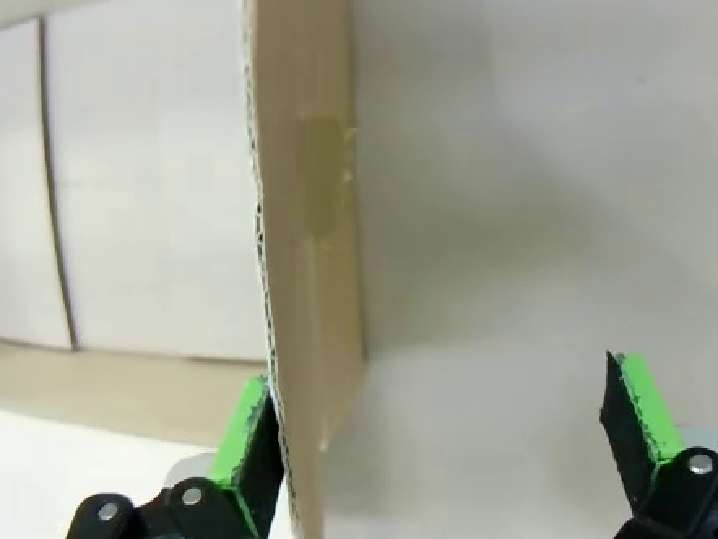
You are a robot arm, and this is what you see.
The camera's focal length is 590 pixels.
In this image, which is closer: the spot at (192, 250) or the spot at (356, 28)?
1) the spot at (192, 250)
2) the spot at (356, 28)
2)
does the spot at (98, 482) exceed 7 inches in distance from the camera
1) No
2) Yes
2)
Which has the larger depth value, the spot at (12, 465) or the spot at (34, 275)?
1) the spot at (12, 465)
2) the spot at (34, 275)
2)
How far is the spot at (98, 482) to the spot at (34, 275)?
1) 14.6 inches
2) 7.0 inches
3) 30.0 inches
2)
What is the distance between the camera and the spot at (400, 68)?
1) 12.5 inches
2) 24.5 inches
1)
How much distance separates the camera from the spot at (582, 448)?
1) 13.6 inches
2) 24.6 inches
1)
